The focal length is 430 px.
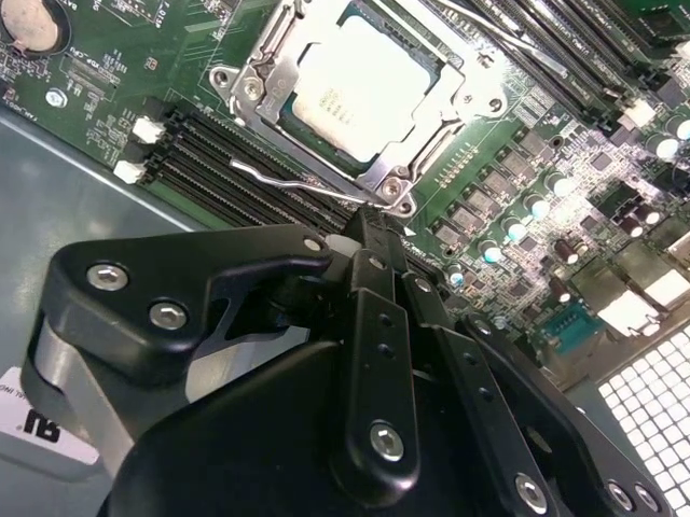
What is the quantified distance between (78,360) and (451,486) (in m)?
0.063

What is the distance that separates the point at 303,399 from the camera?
0.071 metres

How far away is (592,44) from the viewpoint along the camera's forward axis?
156 mm

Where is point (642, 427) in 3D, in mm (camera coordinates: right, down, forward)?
(122, 70, 172)

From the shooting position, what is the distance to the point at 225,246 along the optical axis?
9.4cm

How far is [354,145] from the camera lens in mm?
173

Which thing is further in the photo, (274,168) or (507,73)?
(274,168)

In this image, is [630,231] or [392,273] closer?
[392,273]

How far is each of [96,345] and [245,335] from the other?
0.127 feet

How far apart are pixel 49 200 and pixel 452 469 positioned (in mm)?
193

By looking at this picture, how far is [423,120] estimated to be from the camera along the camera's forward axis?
0.168 metres

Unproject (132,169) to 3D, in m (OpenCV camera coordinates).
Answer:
(-0.084, -0.035, 0.170)

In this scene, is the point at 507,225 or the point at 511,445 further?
the point at 507,225

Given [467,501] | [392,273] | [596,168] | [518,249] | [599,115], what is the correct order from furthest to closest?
[518,249] → [596,168] → [599,115] → [392,273] → [467,501]

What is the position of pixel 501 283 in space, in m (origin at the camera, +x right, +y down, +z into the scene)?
(0.079, 0.014, 0.214)

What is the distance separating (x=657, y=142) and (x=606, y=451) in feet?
0.458

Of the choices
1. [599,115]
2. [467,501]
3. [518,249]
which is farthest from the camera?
[518,249]

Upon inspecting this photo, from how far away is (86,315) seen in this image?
0.065 m

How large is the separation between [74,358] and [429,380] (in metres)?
0.066

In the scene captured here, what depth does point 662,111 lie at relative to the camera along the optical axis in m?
0.170

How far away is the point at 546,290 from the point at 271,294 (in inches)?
6.42

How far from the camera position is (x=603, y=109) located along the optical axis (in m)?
0.165

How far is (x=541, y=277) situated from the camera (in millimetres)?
211
